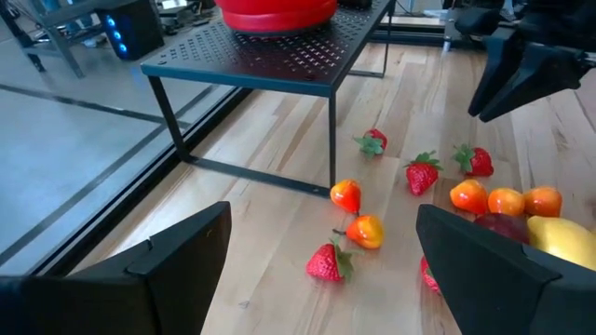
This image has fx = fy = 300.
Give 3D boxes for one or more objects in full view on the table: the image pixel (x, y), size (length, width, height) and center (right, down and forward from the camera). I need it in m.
1. red strawberry: [330, 263]; [0.040, 0.027, 0.029]; [0.027, 0.086, 0.261] m

